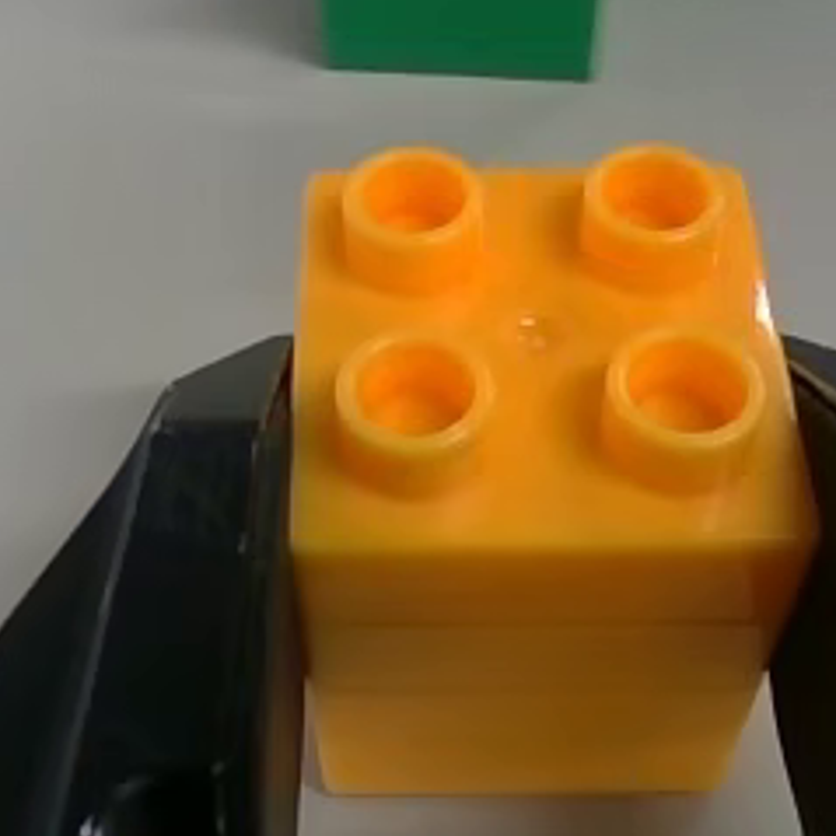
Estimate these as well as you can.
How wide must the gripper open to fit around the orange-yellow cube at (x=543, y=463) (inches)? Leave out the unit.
1.2
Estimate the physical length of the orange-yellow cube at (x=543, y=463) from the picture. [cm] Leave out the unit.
4.2
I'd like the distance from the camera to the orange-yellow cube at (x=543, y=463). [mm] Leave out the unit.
81
